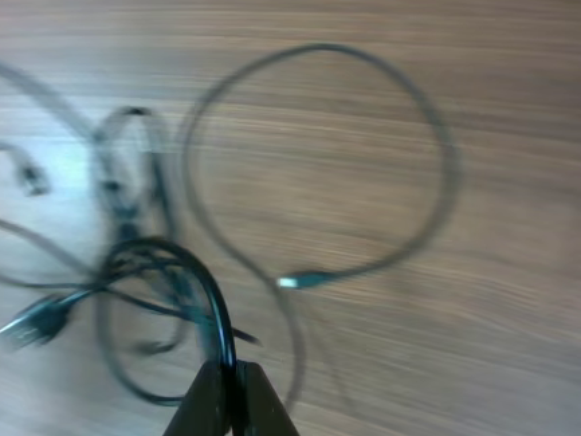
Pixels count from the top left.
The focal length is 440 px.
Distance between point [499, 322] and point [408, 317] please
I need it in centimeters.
Around 6.3 centimeters, point to point.
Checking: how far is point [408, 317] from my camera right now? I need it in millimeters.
I'd say 342 millimeters.
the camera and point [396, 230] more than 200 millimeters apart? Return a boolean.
true
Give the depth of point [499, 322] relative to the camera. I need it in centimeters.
Point [499, 322] sits about 33.5 centimeters away.
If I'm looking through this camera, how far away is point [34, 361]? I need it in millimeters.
About 365 millimeters.
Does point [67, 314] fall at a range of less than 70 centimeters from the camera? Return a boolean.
true
